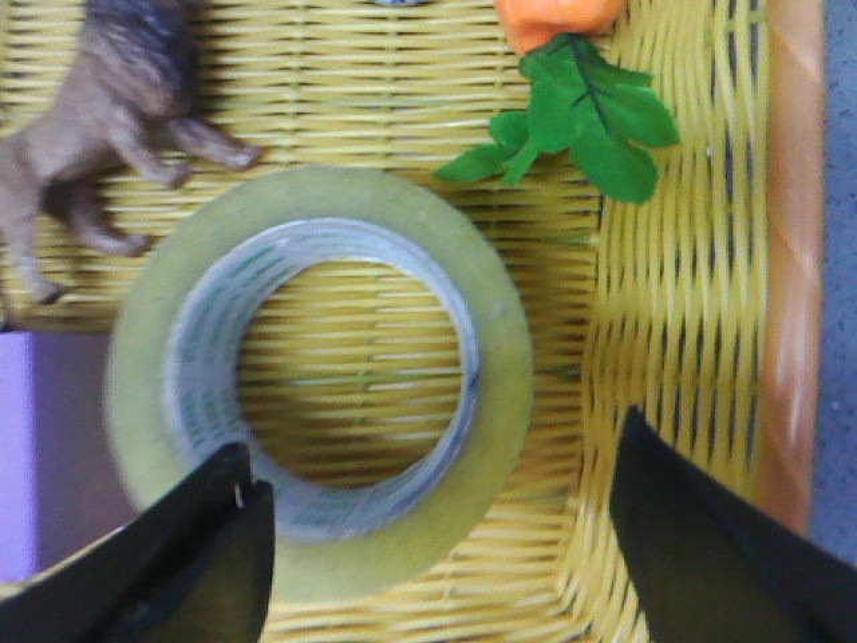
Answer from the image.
Q: Suppose a straight sweep across the picture passes the toy lion located at <122, 94> and then the tape located at <504, 361>. Does it end on the right or left side?
A: right
Q: If a scanner read this picture from top to bottom, which of the toy lion located at <122, 94> or the tape located at <504, 361> would get scanned last?
A: the tape
Q: If the tape located at <504, 361> rolls and bumps the toy lion located at <122, 94>, does the toy lion located at <122, 94> get pushed right or left as the camera sees it?
A: left
Q: If you ran np.flipud on the photo, which side would the yellow basket located at <789, 267> appear on, left or right?
A: right
